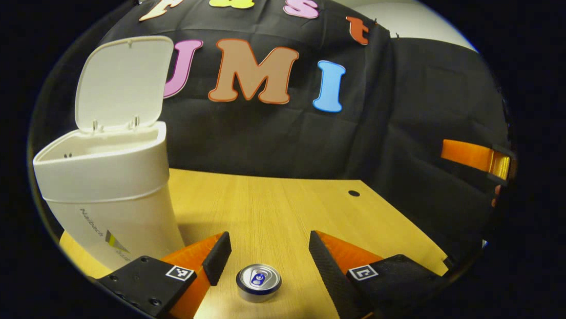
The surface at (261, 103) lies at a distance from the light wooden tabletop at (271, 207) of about 43.5 centimetres.
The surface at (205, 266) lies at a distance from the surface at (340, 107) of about 76.5 centimetres.
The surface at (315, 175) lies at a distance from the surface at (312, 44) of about 71.4 centimetres.
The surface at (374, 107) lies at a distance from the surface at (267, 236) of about 77.5 centimetres.
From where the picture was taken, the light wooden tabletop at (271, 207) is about 46.7 centimetres away.
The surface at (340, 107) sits 67.7 centimetres from the camera.
